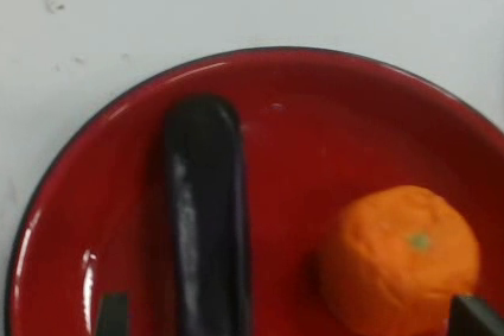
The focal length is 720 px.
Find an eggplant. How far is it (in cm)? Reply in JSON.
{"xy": [203, 128], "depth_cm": 33.2}
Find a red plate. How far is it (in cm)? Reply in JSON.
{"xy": [339, 126], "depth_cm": 35.7}
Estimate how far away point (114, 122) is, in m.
0.343
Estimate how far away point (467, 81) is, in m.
0.374
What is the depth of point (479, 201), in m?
0.332
